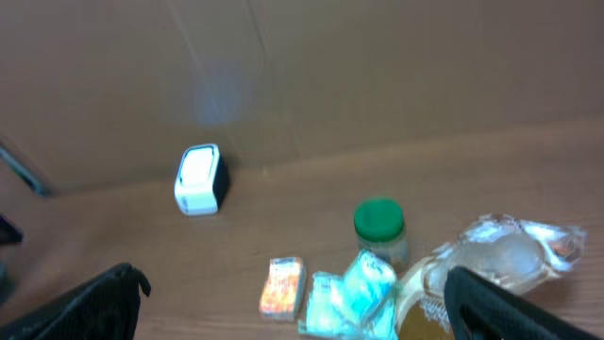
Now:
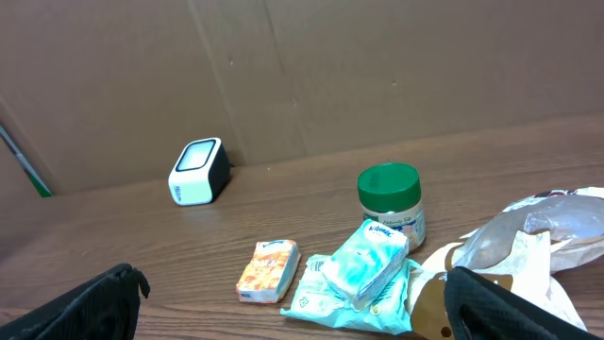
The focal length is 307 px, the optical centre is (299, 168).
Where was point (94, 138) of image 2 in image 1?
[88, 145]
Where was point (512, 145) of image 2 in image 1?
[482, 155]
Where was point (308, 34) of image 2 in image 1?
[297, 51]
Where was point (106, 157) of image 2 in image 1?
[102, 162]
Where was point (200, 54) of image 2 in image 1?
[190, 69]
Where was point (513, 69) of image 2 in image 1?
[487, 83]
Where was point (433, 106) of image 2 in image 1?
[415, 114]
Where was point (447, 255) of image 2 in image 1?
[425, 276]
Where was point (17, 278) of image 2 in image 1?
[51, 294]
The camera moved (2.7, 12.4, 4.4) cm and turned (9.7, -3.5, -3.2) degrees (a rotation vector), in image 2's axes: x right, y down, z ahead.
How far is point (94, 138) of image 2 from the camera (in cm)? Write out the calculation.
Same point in image 1: (88, 145)
Lens distortion: small
Corrected for the turn = (88, 145) rotated by (-9.7, 3.5, 3.2) degrees = (115, 186)
Shift in y = 186 - 138 = 48 px
Pixels from centre = 186 - 168 = 18 px
Depth = (focal length · move down - pixels from centre · move ahead) / shift = (307 · 12.4 - 18 · 4.4) / 48 = (3806.8 - 79.2) / 48 = 3727.6 / 48 = 77.7 cm
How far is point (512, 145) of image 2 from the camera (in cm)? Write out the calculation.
Same point in image 1: (482, 155)
Lens distortion: small
Corrected for the turn = (482, 155) rotated by (-9.7, 3.5, 3.2) degrees = (509, 219)
Shift in y = 219 - 145 = 74 px
Pixels from centre = 219 - 168 = 51 px
Depth = (focal length · move down - pixels from centre · move ahead) / shift = (307 · 12.4 - 51 · 4.4) / 74 = (3806.8 - 224.4) / 74 = 3582.4 / 74 = 48.4 cm
